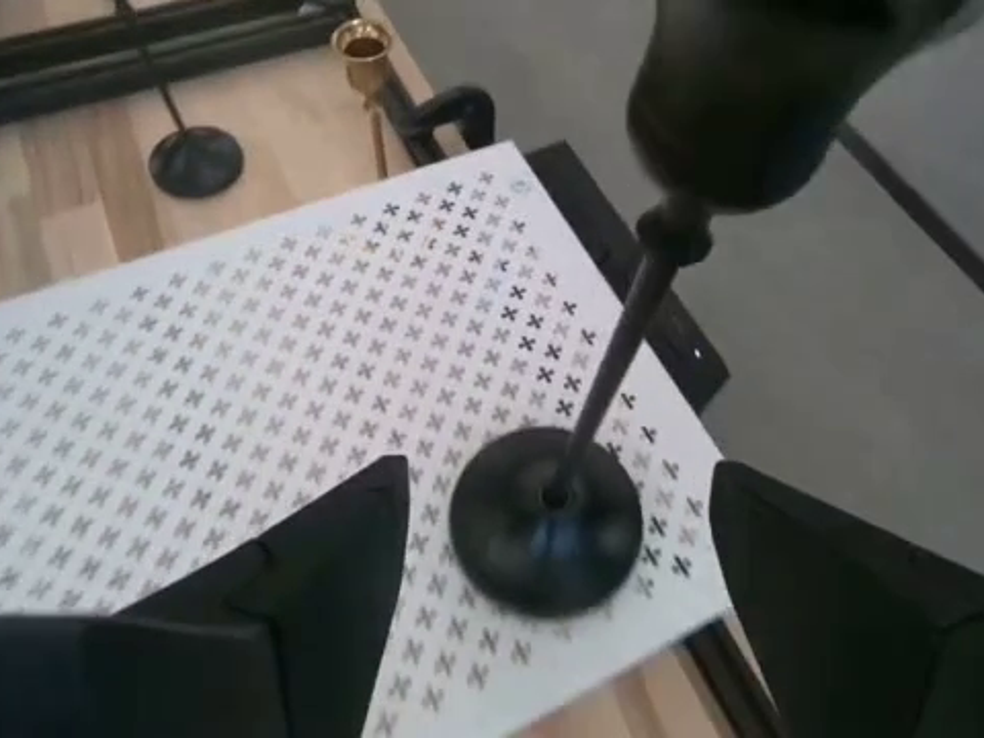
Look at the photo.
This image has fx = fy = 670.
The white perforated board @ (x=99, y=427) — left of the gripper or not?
Yes
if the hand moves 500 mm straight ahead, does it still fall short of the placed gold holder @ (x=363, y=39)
No
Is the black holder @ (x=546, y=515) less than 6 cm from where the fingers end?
No
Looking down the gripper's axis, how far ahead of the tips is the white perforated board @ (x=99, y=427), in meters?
0.130
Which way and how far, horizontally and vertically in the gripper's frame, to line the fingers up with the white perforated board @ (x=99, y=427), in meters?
left by 0.161, down by 0.051
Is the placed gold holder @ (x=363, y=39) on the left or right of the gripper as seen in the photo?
left
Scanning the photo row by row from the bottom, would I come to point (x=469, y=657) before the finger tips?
Yes
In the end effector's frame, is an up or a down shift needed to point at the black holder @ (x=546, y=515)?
down
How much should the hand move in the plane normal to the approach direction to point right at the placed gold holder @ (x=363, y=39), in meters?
left by 0.084, up by 0.098
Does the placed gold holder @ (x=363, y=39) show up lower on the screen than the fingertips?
No
